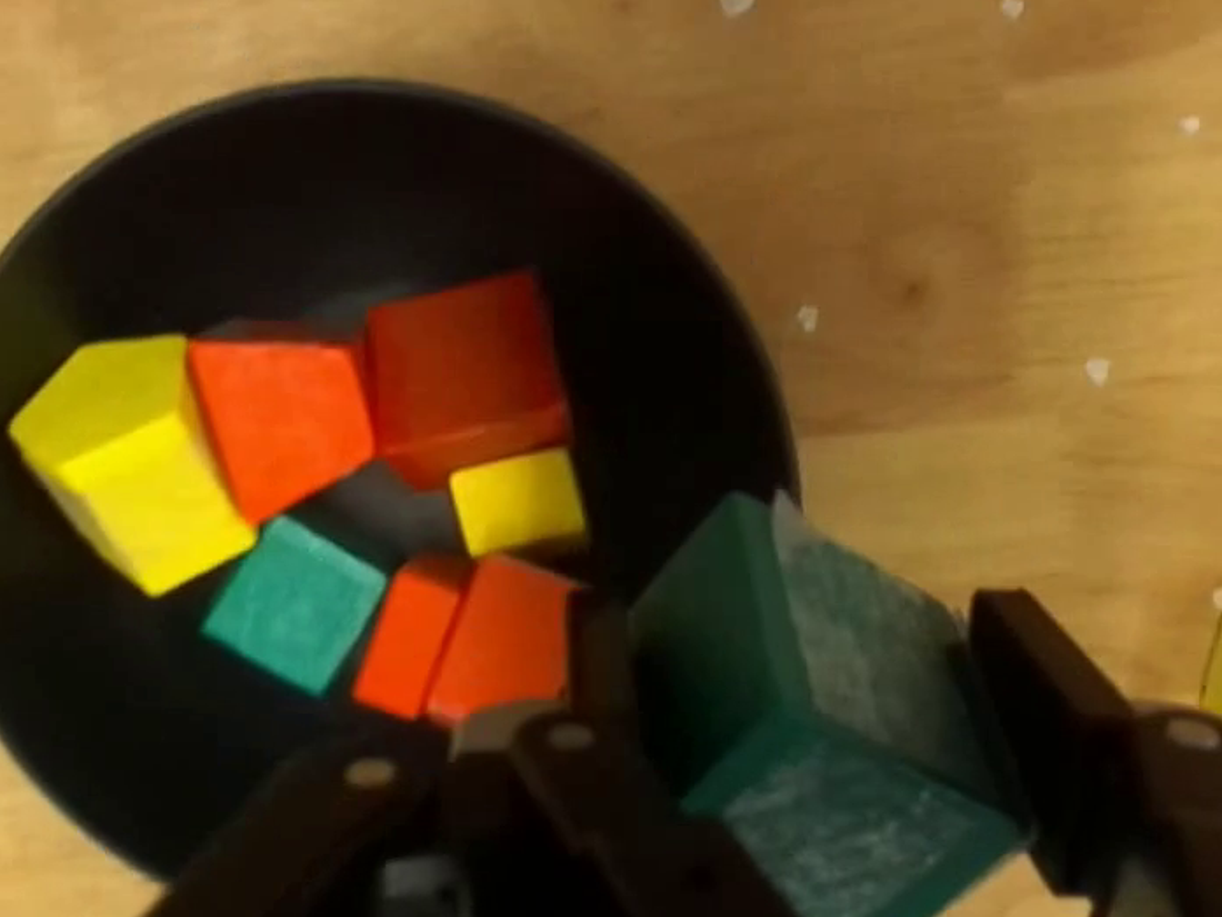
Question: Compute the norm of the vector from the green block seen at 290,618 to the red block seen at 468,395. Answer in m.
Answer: Approximately 0.068 m

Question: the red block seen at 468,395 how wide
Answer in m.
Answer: Approximately 0.040 m

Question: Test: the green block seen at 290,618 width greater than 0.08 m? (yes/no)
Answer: No

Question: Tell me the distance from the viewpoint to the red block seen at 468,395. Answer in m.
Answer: Approximately 0.269 m

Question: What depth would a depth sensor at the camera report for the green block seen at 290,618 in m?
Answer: Approximately 0.293 m

